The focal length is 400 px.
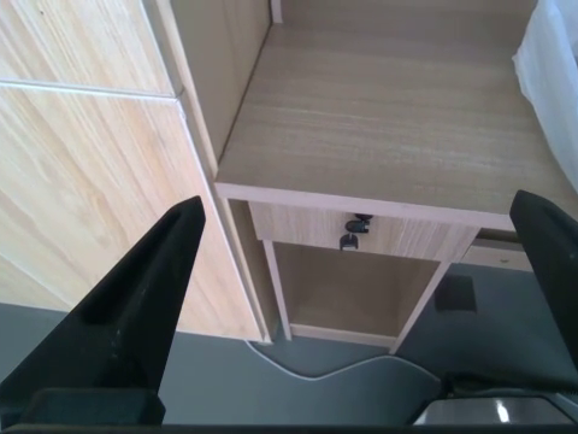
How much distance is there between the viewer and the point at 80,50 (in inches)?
13.43

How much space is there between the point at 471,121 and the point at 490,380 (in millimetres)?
763

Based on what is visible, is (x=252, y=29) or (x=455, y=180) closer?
(x=455, y=180)

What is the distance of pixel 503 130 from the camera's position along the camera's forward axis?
481 millimetres

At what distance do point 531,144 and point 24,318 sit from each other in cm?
127.7

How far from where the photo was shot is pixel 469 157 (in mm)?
458

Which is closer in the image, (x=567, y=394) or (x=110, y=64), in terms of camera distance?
(x=110, y=64)

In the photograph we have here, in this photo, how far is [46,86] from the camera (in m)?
0.383

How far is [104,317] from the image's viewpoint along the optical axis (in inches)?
3.50

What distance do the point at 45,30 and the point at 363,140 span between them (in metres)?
0.324

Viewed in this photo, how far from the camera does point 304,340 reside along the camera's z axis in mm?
1045

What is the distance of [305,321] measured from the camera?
0.941 meters

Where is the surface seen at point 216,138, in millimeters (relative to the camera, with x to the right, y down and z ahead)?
(-80, -87, 447)

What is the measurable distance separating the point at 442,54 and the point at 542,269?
547 mm

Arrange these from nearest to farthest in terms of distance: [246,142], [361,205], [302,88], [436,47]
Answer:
1. [361,205]
2. [246,142]
3. [302,88]
4. [436,47]

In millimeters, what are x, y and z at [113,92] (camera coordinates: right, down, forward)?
(-159, -113, 374)

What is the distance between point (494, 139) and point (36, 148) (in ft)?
1.756

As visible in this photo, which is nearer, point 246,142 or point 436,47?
point 246,142

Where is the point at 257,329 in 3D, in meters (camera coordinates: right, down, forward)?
(-0.071, 0.252, 0.889)

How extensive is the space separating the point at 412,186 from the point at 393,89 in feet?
0.544

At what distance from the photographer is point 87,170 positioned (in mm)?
481

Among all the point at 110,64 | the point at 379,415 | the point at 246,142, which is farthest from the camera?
the point at 379,415

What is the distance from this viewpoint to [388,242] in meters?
0.524
